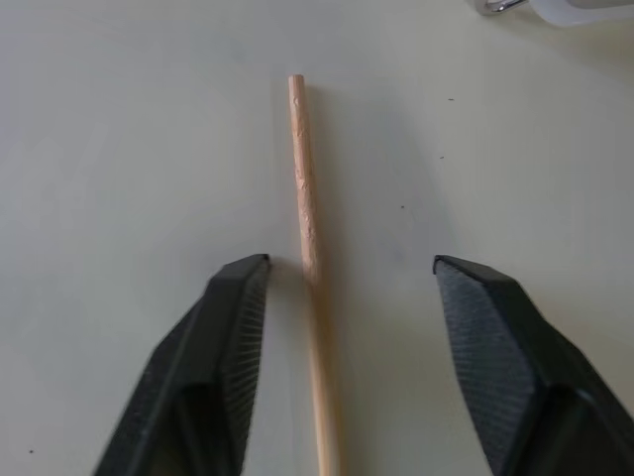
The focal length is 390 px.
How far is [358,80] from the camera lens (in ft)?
0.379

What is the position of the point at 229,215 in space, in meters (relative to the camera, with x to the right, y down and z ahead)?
(-0.023, -0.006, 0.105)

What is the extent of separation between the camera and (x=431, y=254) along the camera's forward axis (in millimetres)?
113

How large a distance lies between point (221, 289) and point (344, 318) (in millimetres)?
38

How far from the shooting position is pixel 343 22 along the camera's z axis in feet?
0.382

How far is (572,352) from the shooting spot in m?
0.064

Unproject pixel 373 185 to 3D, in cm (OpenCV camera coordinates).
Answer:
(1.7, -1.5, 11.3)

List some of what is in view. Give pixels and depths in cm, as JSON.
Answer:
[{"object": "stick", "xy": [307, 228], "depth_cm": 10.7}]

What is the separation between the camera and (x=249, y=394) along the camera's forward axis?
0.080 m

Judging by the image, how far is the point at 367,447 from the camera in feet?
0.329

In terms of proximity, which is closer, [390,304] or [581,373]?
[581,373]

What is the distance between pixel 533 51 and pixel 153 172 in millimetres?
122

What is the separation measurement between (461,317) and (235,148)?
0.238 feet

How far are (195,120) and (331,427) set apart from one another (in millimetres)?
88

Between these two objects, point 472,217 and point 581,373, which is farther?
point 472,217

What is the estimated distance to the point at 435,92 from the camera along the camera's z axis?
0.119 m

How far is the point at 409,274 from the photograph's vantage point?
110mm
